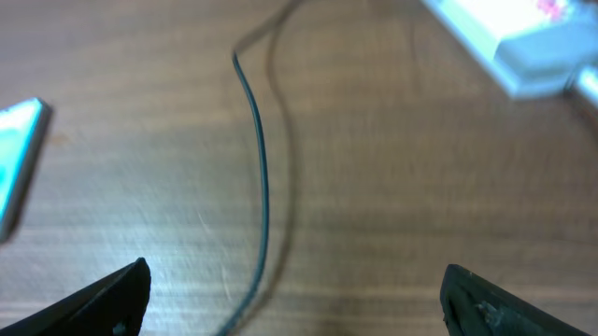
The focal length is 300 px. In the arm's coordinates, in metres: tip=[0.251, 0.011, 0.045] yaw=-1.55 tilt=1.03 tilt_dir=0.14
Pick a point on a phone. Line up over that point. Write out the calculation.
Phone: pixel (25, 117)
Spot straight below the gripper: (319, 308)
Gap right in the picture ≈ -0.262 m
Gap up in the picture ≈ 0.162 m
Picture right, in the arm's axes = (cos(yaw), sin(yaw)) = (cos(-1.55), sin(-1.55)) = (0.021, -1.000)
Picture up, in the arm's axes = (-sin(yaw), cos(yaw)) = (1.000, 0.021)
Move = gap right × picture right + gap up × picture up = -0.262 × (0.021, -1.000) + 0.162 × (1.000, 0.021) = (0.156, 0.265) m
New position = tip + move = (0.251, 0.011) + (0.156, 0.265) = (0.407, 0.276) m
Distance to move = √(0.156² + 0.265²) = 0.308 m
Already lined up (within 0.02 m)? 0.308 ≥ 0.02, so no
